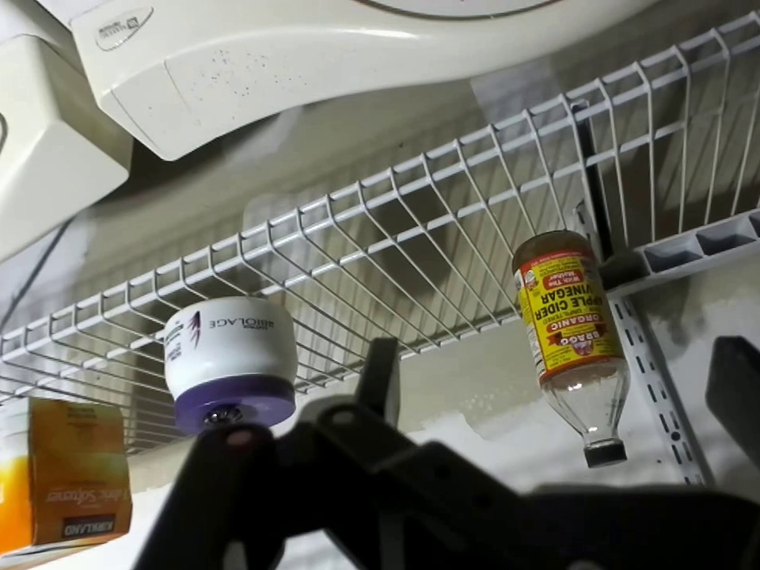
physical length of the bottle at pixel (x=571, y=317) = 0.187 m
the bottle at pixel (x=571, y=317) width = 0.066 m
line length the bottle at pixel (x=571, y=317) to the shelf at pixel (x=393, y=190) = 0.168 m
